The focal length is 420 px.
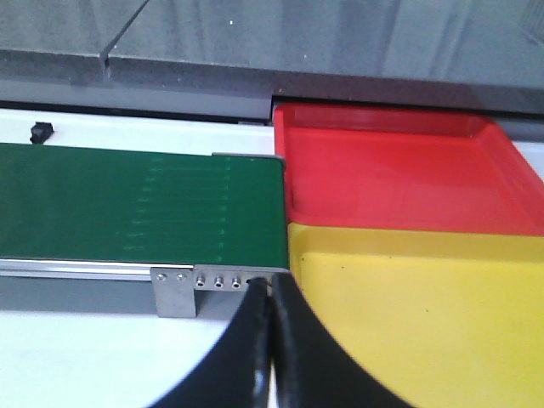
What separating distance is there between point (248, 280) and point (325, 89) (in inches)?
12.97

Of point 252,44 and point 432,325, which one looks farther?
point 252,44

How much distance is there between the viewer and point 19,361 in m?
0.337

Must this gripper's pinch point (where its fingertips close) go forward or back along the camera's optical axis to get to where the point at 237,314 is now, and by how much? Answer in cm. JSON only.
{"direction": "back", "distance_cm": 2.5}

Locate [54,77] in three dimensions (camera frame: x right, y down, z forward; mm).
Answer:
(-286, -155, 563)

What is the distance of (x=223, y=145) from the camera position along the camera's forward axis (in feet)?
1.886

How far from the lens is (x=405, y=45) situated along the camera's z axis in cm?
65.5

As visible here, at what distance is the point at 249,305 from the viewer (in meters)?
0.094

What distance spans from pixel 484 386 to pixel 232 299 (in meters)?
0.224

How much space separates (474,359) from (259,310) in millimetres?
344

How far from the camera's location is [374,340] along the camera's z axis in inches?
14.55

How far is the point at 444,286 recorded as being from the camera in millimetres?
419

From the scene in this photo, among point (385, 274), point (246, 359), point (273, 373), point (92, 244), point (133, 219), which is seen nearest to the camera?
point (246, 359)

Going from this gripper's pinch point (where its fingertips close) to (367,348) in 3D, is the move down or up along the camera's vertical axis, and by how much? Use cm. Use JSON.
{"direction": "down", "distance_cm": 10.1}

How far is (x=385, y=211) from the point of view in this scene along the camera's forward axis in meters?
0.494

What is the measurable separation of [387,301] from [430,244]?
83 mm

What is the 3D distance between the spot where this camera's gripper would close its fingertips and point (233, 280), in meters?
0.225

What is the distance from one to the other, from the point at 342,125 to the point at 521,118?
0.262m

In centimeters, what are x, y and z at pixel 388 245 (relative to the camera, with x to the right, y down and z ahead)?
(12.3, 5.3, 43.7)

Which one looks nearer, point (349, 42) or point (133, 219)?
point (133, 219)

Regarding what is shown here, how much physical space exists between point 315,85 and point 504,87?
0.252 m

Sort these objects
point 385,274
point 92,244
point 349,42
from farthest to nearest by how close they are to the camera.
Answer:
point 349,42, point 385,274, point 92,244

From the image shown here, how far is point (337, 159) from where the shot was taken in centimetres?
56.7

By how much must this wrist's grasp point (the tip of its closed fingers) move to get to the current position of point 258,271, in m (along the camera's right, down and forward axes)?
(-0.012, 0.030, 0.216)

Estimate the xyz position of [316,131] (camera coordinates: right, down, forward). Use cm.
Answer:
(6.9, -9.2, 61.6)

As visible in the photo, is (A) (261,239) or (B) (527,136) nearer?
(A) (261,239)

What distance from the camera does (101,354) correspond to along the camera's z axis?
346 millimetres
